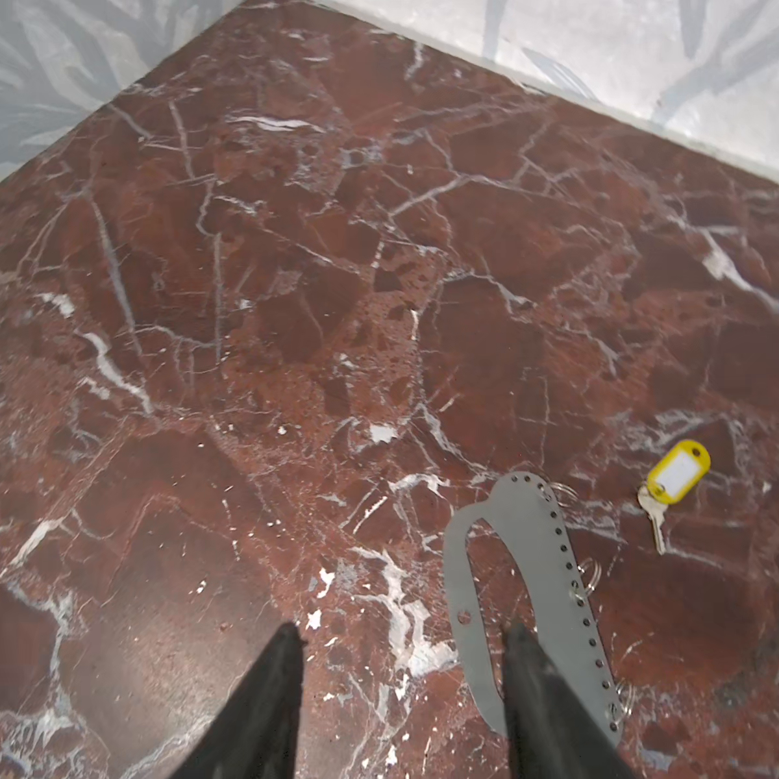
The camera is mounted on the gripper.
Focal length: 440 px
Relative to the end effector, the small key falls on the right.
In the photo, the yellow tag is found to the right of the gripper.
